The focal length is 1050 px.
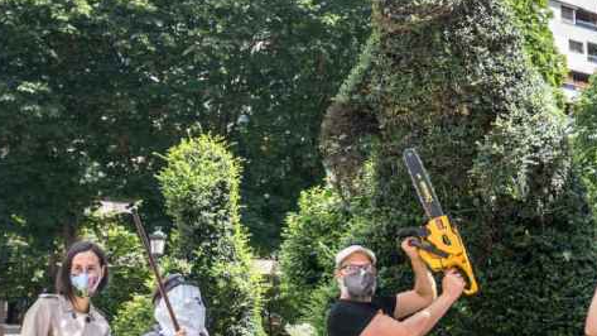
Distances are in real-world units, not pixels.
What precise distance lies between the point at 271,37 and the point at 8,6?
21.9 feet

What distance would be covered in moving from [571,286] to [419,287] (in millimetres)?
2393

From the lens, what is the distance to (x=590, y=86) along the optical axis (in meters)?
31.9

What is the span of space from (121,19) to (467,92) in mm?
21718

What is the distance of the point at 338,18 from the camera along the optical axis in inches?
1128

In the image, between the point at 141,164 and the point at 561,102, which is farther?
the point at 141,164

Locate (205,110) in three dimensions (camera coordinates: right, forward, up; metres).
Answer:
(-2.56, 30.02, 1.58)

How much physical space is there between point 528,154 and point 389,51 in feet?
5.08

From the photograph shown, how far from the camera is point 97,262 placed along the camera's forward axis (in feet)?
20.0

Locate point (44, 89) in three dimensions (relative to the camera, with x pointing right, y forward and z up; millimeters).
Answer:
(-6484, 28403, 2004)

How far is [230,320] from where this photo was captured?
9837mm

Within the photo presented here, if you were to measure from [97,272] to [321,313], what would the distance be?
3.91m

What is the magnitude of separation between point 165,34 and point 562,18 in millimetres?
49506

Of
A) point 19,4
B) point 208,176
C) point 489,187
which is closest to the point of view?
point 489,187

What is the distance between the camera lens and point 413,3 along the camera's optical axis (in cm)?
851

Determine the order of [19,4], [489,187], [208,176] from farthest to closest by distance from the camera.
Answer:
[19,4], [208,176], [489,187]

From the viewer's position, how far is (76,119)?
29907 mm

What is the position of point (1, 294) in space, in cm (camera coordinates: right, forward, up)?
(-1232, 4567, -536)

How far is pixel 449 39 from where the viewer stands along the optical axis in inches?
335

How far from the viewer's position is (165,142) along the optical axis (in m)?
30.2

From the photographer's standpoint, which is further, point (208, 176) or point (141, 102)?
point (141, 102)

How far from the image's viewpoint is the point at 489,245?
8.28m

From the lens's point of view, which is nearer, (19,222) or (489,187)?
(489,187)
